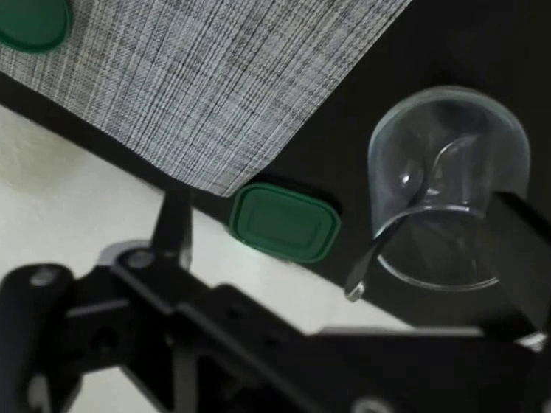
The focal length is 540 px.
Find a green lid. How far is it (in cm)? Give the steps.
Pixel: (284, 223)
Opposite edges: (234, 207), (333, 240)
Span in pixels = √((333 - 234)² + (240 - 207)²) = 104 px
Real span ≈ 8.7 cm
Distance = focal length · real span / span in pixels = 540 · 8.7 / 104 = 45.2 cm
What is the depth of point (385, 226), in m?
0.270
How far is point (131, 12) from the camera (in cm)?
35.7
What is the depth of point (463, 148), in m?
0.318
